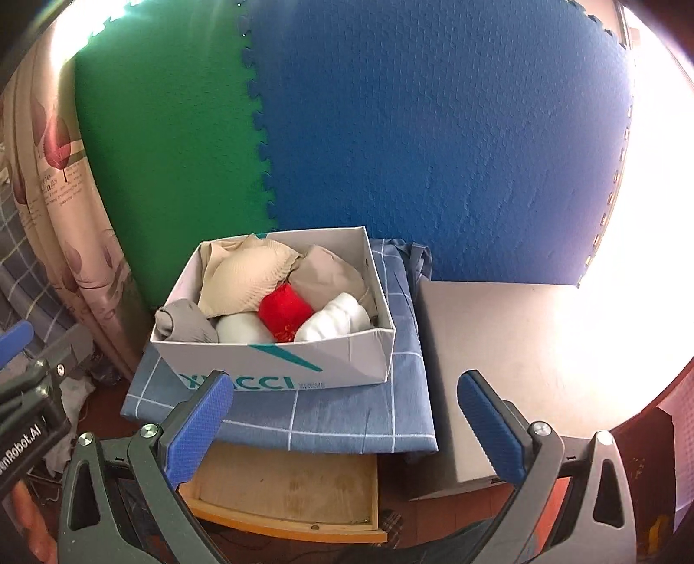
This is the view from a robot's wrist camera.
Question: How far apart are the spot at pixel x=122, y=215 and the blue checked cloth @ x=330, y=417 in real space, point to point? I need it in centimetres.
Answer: 81.9 cm

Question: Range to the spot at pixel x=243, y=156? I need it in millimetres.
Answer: 515 mm

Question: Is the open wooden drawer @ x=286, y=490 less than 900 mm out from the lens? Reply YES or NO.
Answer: YES

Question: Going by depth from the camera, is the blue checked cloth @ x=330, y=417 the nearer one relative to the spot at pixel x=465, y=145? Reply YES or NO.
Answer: YES

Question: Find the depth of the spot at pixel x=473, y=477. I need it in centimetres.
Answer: 26.9 cm

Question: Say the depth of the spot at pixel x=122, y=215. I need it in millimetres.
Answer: 580 mm

